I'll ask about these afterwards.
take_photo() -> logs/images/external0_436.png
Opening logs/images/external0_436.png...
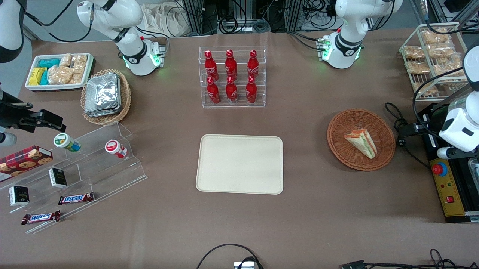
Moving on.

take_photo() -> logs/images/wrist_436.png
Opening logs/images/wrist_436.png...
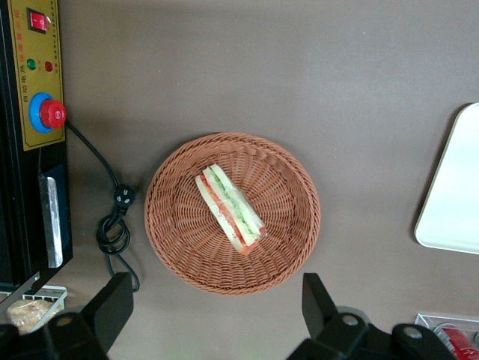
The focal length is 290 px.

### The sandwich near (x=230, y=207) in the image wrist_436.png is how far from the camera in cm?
43.4 cm.

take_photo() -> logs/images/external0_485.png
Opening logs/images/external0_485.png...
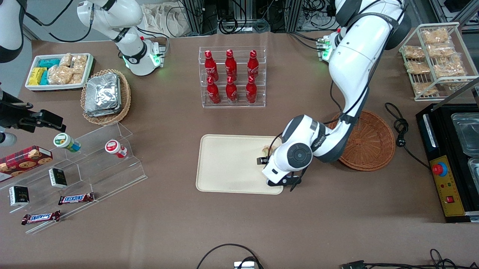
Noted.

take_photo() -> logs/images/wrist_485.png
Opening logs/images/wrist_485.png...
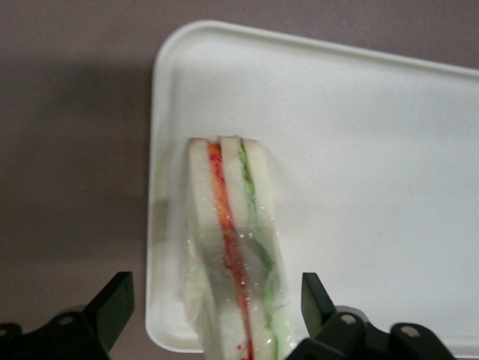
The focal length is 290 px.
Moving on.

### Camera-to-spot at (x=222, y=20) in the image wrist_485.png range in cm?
17.6 cm.

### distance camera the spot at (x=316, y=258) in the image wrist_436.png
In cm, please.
56.3 cm.

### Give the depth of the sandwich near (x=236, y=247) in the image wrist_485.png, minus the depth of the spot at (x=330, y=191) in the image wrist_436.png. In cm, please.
-35.2 cm.

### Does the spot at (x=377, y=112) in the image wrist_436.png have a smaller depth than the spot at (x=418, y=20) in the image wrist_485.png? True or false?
False.

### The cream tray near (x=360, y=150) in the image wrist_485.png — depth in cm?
21.8 cm.

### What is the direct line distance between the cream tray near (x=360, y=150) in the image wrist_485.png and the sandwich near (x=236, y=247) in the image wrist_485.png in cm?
12.1 cm.

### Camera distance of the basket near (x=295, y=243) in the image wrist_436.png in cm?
51.7 cm.

